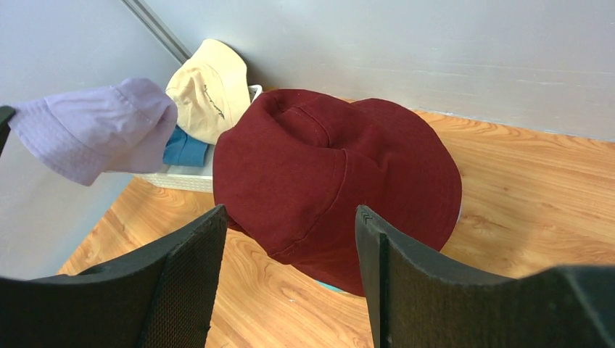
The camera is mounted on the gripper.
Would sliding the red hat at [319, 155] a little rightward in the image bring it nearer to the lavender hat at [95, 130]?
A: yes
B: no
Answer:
B
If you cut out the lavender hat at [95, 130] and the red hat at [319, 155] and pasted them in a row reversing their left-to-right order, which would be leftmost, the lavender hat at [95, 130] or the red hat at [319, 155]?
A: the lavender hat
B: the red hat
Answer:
B
